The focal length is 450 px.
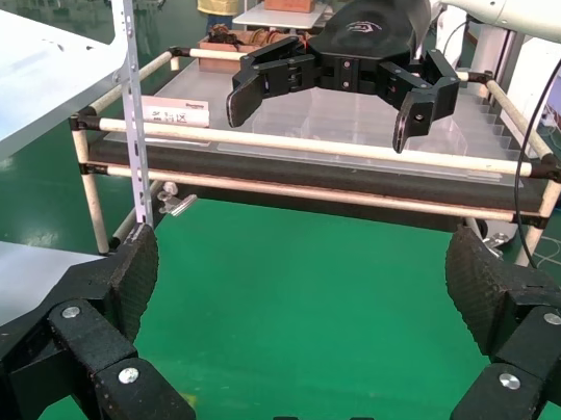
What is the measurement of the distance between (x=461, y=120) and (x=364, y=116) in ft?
0.86

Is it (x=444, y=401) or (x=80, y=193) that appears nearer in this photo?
(x=444, y=401)

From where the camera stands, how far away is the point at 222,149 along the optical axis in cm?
106.3

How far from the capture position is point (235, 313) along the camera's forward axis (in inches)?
24.43

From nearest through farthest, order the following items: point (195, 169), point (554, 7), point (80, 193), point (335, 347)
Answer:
point (554, 7), point (335, 347), point (195, 169), point (80, 193)

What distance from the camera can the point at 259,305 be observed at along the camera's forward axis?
63.5 centimetres

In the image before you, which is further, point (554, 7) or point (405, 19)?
point (554, 7)

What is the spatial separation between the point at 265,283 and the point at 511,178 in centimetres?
62.8

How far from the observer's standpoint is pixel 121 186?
2240mm

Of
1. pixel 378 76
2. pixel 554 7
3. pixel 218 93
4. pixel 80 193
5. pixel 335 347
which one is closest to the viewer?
pixel 378 76

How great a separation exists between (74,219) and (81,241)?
0.19 metres

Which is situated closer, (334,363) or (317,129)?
(334,363)

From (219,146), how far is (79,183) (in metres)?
1.71

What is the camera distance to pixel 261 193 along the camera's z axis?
1034mm

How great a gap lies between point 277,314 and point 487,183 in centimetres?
60.3

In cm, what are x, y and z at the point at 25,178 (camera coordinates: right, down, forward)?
(-140.8, -17.6, 248.8)

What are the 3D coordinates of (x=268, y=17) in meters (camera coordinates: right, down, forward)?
(-0.095, -1.456, 3.421)

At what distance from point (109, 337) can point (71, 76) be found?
1.866 feet

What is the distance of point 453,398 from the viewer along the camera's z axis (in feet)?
1.73

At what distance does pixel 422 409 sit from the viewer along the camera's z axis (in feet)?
1.69

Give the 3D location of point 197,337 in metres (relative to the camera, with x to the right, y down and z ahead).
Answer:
(-0.108, 0.165, 0.583)

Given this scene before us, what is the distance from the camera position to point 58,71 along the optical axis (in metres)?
0.58

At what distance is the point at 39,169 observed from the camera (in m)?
2.56
